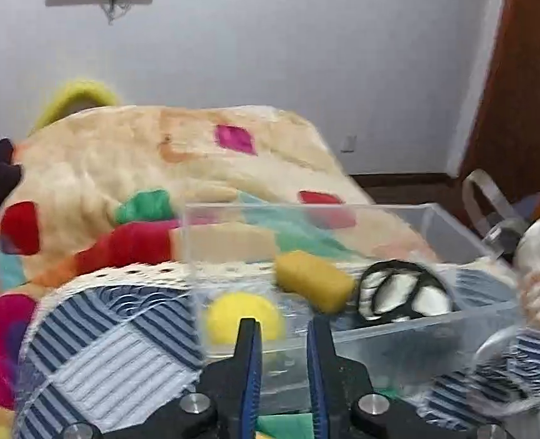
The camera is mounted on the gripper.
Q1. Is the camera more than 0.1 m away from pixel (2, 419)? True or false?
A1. True.

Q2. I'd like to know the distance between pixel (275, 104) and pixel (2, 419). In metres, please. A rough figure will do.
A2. distance from pixel (275, 104) to pixel (2, 419) is roughly 1.6 m

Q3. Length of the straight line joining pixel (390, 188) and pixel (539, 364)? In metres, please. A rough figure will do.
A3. A straight line from pixel (390, 188) to pixel (539, 364) would be 1.9 m long.

